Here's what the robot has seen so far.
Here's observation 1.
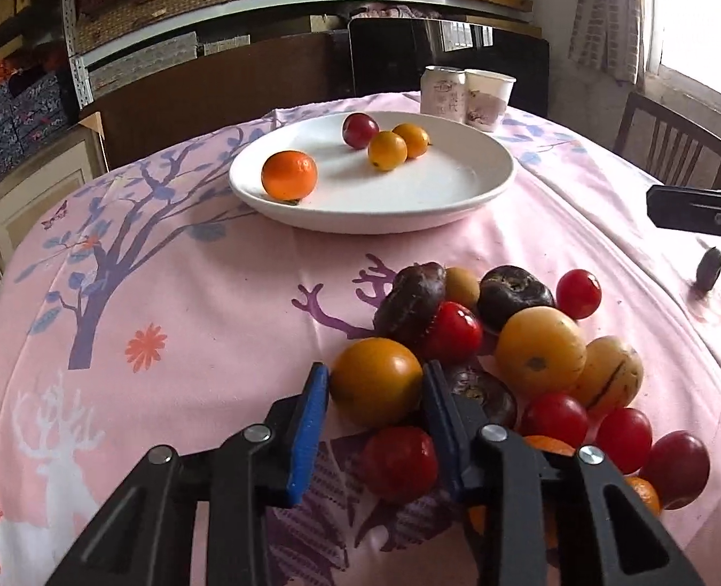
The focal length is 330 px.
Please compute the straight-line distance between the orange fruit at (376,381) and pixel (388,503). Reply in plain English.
Around 0.052 m, point to point.

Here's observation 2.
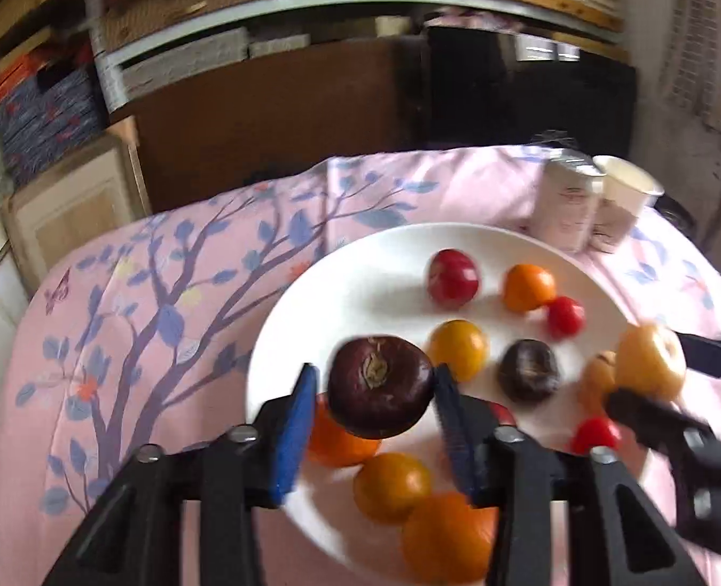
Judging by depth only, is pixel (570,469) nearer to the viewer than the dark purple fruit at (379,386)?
yes

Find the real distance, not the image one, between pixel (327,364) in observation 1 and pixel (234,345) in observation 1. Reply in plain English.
About 0.053 m.

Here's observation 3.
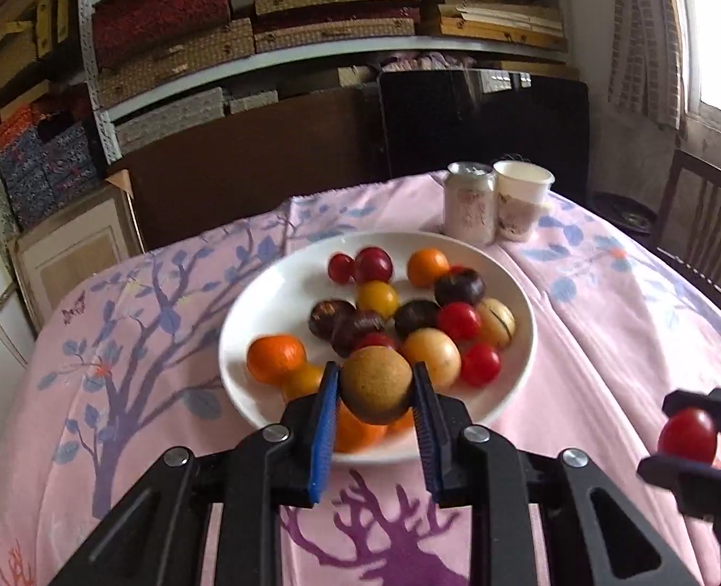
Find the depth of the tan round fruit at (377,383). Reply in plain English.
Somewhere near 0.108 m.

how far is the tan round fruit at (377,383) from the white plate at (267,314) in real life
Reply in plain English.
0.211 m or so.

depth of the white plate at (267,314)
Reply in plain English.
Roughly 0.297 m from the viewpoint.

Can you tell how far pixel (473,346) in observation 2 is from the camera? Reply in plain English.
It's about 0.175 m away.

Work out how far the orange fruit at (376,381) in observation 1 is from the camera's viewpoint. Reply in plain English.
The orange fruit at (376,381) in observation 1 sits about 0.113 m away.

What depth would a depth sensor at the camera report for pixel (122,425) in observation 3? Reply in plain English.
Estimated at 0.223 m.

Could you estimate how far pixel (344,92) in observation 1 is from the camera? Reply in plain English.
Roughly 0.987 m from the viewpoint.

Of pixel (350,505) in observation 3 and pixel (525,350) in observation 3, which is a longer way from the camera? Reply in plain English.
Pixel (525,350) in observation 3 is the more distant one.

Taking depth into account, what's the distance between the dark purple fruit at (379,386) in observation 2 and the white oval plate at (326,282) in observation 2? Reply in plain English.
approx 0.134 m

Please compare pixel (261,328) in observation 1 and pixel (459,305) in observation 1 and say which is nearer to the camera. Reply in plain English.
Pixel (459,305) in observation 1 is closest.

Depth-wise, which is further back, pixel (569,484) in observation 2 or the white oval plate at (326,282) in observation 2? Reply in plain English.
That's the white oval plate at (326,282) in observation 2.

